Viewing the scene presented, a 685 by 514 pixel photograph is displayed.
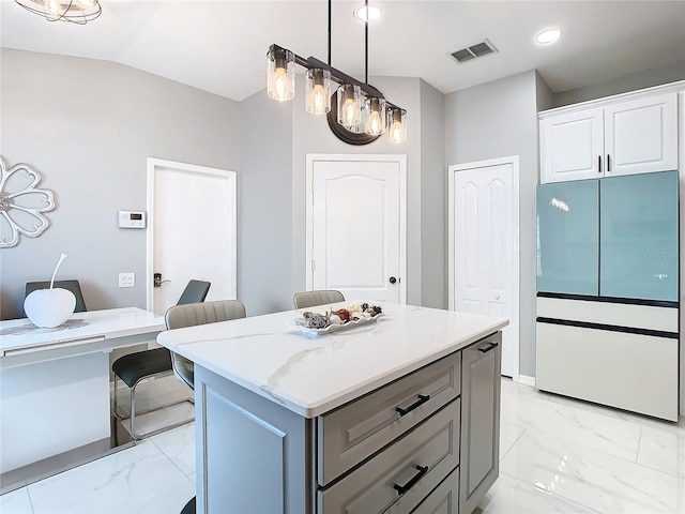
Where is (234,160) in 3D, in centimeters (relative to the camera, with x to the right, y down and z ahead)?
(-119, -107, 391)

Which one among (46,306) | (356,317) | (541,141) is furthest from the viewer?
(541,141)

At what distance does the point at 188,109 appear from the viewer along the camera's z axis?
3.53 metres

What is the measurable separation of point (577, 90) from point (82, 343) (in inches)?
183

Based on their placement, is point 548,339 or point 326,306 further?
point 548,339

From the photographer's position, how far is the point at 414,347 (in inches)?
50.9

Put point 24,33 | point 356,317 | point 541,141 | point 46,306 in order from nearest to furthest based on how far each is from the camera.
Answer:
point 356,317
point 46,306
point 24,33
point 541,141

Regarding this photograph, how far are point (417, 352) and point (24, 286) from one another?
295cm

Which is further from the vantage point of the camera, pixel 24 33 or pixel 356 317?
pixel 24 33

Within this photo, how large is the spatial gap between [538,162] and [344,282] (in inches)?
80.9

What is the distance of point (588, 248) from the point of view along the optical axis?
2801mm

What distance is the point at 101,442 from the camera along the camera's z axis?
2.22 m

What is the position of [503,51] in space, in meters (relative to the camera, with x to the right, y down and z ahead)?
(1.30, -1.66, 2.86)

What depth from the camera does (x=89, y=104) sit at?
2902mm

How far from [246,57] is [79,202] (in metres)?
1.81

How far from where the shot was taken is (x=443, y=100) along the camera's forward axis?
3.71 metres

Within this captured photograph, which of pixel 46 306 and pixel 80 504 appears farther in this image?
pixel 46 306

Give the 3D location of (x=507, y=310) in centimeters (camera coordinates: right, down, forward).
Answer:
(157, 50, 336)

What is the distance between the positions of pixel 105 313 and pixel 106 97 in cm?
180

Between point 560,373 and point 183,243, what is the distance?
12.0ft

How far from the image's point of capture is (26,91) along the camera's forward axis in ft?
8.68

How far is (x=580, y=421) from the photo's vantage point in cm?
262

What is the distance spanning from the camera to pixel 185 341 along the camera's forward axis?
136 centimetres
